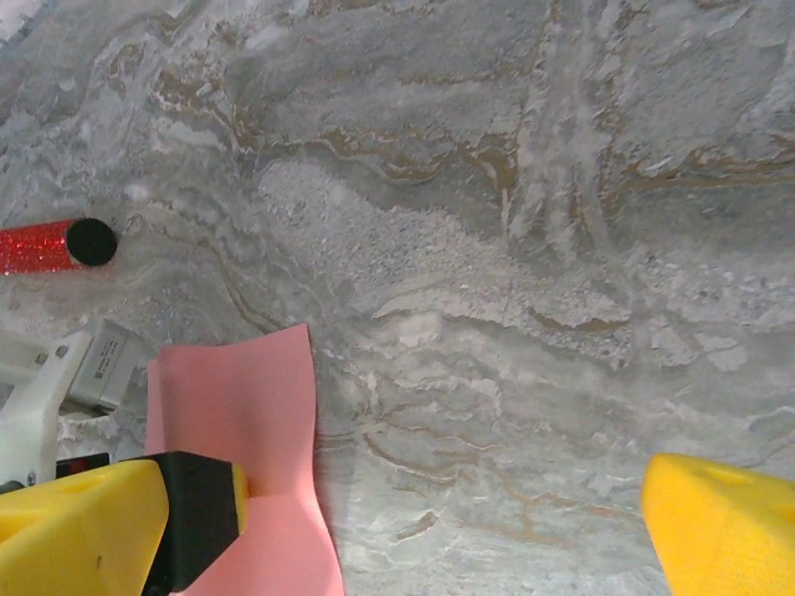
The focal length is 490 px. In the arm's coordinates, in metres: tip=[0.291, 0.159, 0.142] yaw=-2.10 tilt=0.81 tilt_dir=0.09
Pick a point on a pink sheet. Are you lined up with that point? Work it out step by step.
Pink sheet: pixel (236, 402)
Going straight down, the gripper lands at: (564, 431)
Offset right in the picture ≈ -0.192 m
Offset up in the picture ≈ 0.013 m
Picture right, in the arm's axes = (cos(yaw), sin(yaw)) = (cos(-2.10), sin(-2.10)) = (-0.505, -0.863)
Picture up, in the arm's axes = (-sin(yaw), cos(yaw)) = (0.863, -0.505)
Move = offset right × picture right + offset up × picture up = -0.192 × (-0.505, -0.863) + 0.013 × (0.863, -0.505) = (0.108, 0.159) m
Target = tip + move = (0.291, 0.159) + (0.108, 0.159) = (0.399, 0.318) m
Distance to move = √(0.108² + 0.159²) = 0.192 m
Lined up (within 0.02 m)? 0.192 ≥ 0.02, so no
